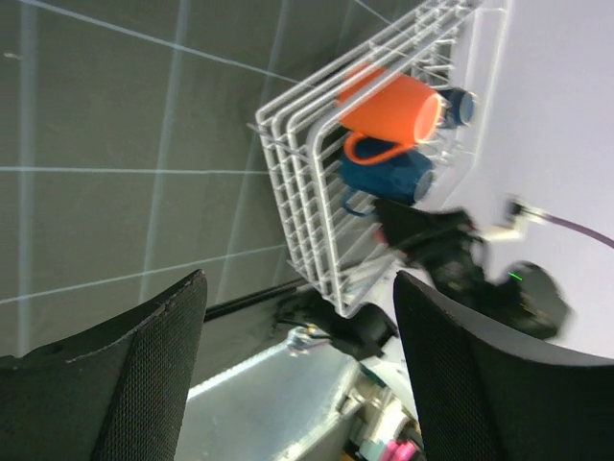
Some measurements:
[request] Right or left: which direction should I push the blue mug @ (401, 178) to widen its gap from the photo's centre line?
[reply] Right.
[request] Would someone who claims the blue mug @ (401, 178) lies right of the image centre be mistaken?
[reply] No.
